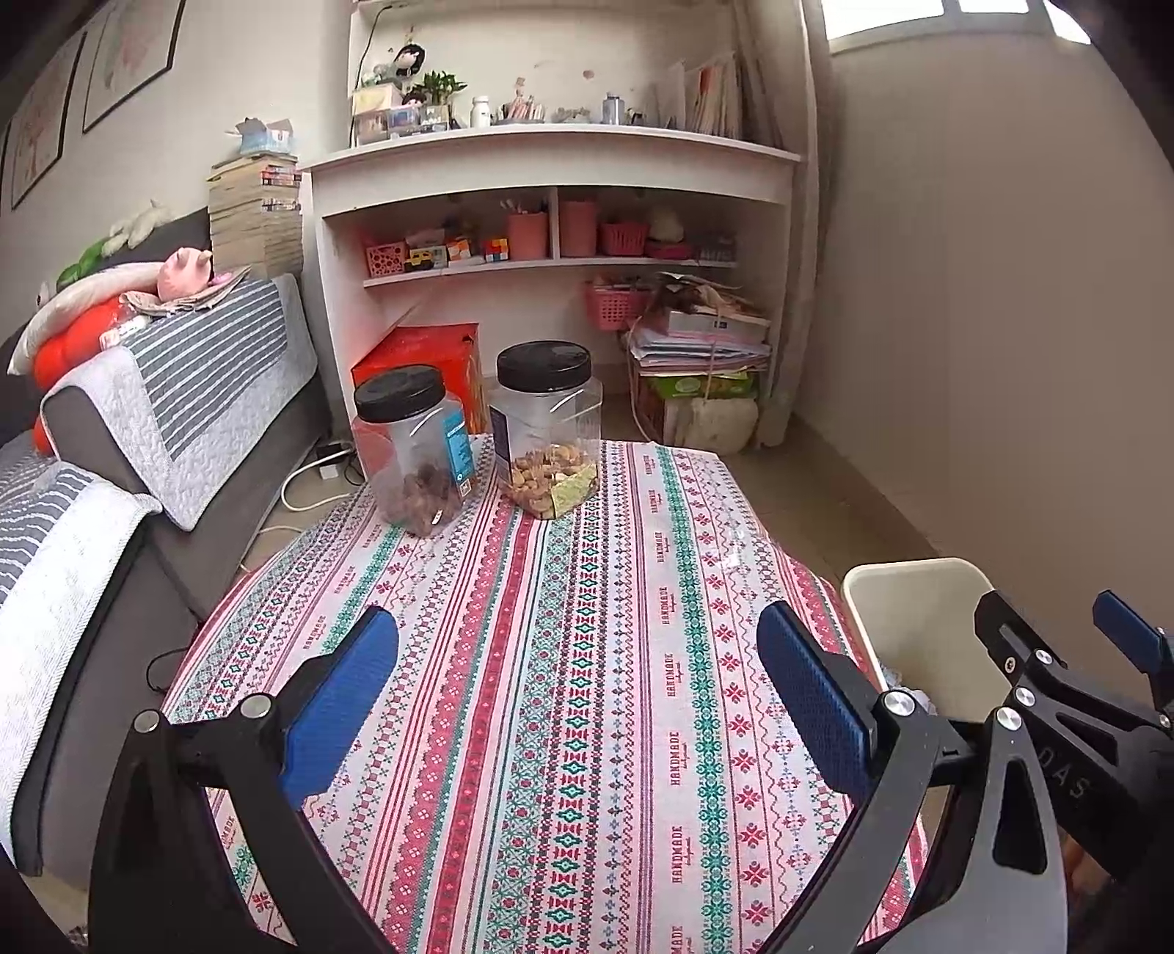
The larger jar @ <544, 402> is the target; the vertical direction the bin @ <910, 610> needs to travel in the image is up.
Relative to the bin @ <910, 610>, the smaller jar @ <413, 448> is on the left in the image.
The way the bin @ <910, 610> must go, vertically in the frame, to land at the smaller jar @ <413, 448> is up.
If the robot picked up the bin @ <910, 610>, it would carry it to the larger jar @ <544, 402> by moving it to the left in the frame.
